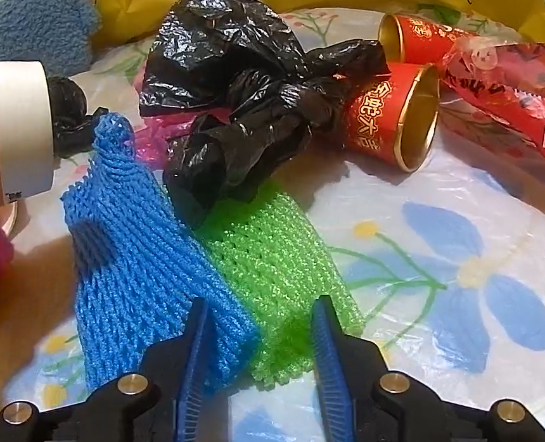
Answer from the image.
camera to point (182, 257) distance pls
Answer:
14.3cm.
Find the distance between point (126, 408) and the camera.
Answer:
6.9cm.
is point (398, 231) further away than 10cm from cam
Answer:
Yep.
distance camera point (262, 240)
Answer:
15.4cm.
